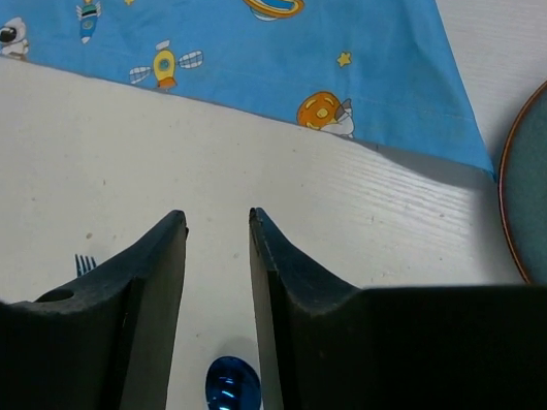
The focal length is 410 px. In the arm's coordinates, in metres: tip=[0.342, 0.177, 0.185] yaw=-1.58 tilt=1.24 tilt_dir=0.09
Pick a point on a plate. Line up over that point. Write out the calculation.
Plate: pixel (531, 157)
Going straight down, the gripper lands at: (285, 263)
Error right in the image ~ 0.158 m
Error up in the image ~ 0.054 m
Image right, in the arm's axes = (cos(yaw), sin(yaw)) = (cos(-1.58), sin(-1.58)) = (-0.009, -1.000)
Image up, in the arm's axes = (-sin(yaw), cos(yaw)) = (1.000, -0.009)
Move = error right * image right + error up * image up = 0.158 * (-0.009, -1.000) + 0.054 * (1.000, -0.009) = (0.053, -0.158) m
New position = tip + move = (0.342, 0.177) + (0.053, -0.158) = (0.395, 0.019) m
Distance to move = sqrt(0.053**2 + (-0.158)**2) = 0.167 m
Lined up to begin with (within 0.02 m)? 0.167 >= 0.02, so no
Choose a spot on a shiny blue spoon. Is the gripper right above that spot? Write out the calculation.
Shiny blue spoon: pixel (232, 381)
Going straight down, the gripper lands at: (285, 263)
Error right in the image ~ -0.034 m
Error up in the image ~ -0.074 m
Image right, in the arm's axes = (cos(yaw), sin(yaw)) = (cos(-1.58), sin(-1.58)) = (-0.009, -1.000)
Image up, in the arm's axes = (-sin(yaw), cos(yaw)) = (1.000, -0.009)
Move = error right * image right + error up * image up = -0.034 * (-0.009, -1.000) + (-0.074) * (1.000, -0.009) = (-0.074, 0.035) m
New position = tip + move = (0.342, 0.177) + (-0.074, 0.035) = (0.268, 0.212) m
Distance to move = sqrt((-0.074)**2 + 0.035**2) = 0.082 m
Lined up (within 0.02 m)? 0.082 >= 0.02, so no
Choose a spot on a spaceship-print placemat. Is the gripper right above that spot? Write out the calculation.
Spaceship-print placemat: pixel (292, 18)
Going straight down, the gripper lands at: (285, 263)
Error right in the image ~ 0.019 m
Error up in the image ~ 0.195 m
Image right, in the arm's axes = (cos(yaw), sin(yaw)) = (cos(-1.58), sin(-1.58)) = (-0.009, -1.000)
Image up, in the arm's axes = (-sin(yaw), cos(yaw)) = (1.000, -0.009)
Move = error right * image right + error up * image up = 0.019 * (-0.009, -1.000) + 0.195 * (1.000, -0.009) = (0.195, -0.021) m
New position = tip + move = (0.342, 0.177) + (0.195, -0.021) = (0.537, 0.156) m
Distance to move = sqrt(0.195**2 + (-0.021)**2) = 0.196 m
Lined up (within 0.02 m)? 0.196 >= 0.02, so no
